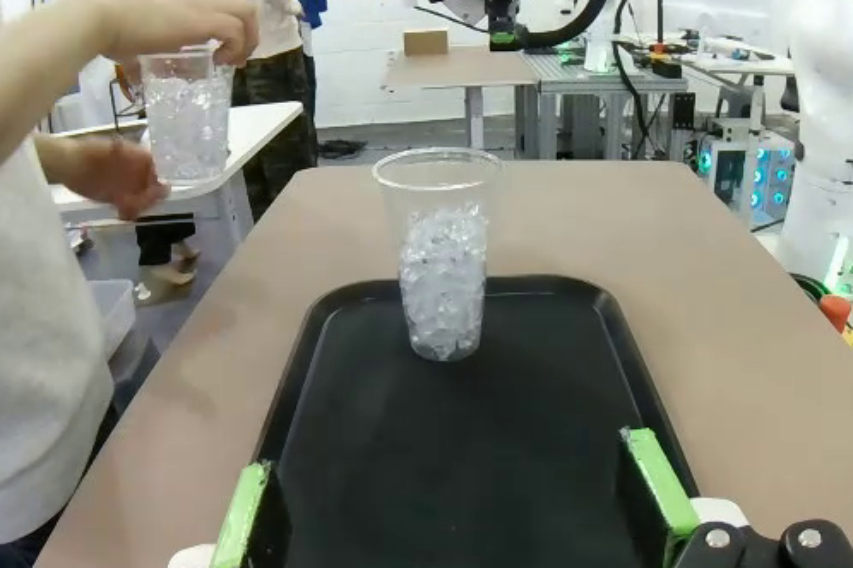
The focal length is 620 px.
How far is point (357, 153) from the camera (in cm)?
394.1
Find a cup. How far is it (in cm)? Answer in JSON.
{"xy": [425, 197], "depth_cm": 40.4}
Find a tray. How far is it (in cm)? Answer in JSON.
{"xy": [447, 488], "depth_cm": 36.1}
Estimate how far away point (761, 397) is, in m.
0.416
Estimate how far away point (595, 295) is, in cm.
53.6
